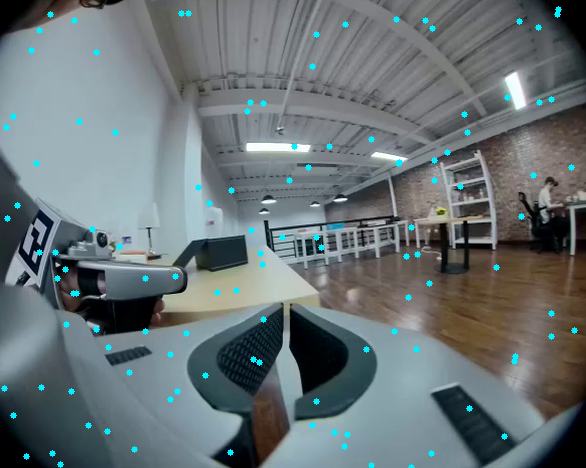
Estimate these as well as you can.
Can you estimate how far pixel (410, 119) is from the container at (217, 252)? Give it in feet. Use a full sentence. The direct distance between the container at (217, 252) and pixel (410, 119) works out to 12.9ft.
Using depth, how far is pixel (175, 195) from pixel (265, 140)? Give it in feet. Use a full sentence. As the crow flies, pixel (175, 195) to pixel (265, 140) is 7.8ft.
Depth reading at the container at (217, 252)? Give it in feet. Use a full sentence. Relative to the camera, the container at (217, 252) sits at a depth of 1.3ft.
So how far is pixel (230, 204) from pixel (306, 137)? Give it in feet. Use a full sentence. Measured point to point, pixel (230, 204) and pixel (306, 137) are 9.3ft apart.
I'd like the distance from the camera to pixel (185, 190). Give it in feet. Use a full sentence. The z-distance from the camera to pixel (185, 190) is 4.2ft.
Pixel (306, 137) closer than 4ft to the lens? No.
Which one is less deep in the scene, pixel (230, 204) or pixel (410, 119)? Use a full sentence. Out of pixel (230, 204) and pixel (410, 119), closest to the camera is pixel (410, 119).
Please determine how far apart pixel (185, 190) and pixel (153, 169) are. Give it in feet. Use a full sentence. The straight-line distance between pixel (185, 190) and pixel (153, 169) is 1.2ft.
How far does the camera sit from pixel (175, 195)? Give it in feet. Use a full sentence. From the lens, pixel (175, 195) is about 4.1ft away.
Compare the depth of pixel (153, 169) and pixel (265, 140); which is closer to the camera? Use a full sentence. Of pixel (153, 169) and pixel (265, 140), nearest the camera position is pixel (153, 169).
